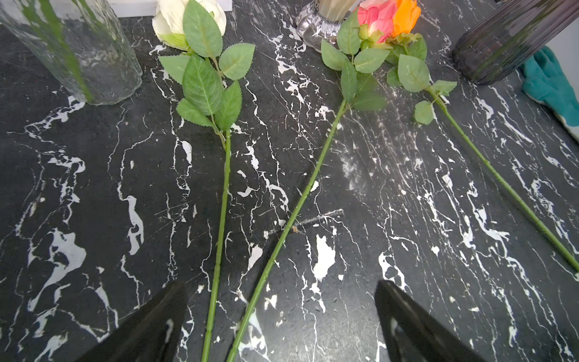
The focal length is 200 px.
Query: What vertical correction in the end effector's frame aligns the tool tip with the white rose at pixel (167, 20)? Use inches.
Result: Up by 5.2 inches
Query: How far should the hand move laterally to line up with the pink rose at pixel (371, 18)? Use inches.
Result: Right by 5.2 inches
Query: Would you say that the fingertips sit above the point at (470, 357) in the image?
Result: Yes
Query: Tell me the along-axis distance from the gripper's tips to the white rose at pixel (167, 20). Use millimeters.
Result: ~215 millimeters
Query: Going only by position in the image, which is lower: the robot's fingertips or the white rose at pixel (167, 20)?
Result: The robot's fingertips
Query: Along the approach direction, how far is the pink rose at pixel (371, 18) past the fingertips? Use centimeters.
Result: ~30.6 centimeters
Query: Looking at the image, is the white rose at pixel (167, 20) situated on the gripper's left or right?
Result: Left
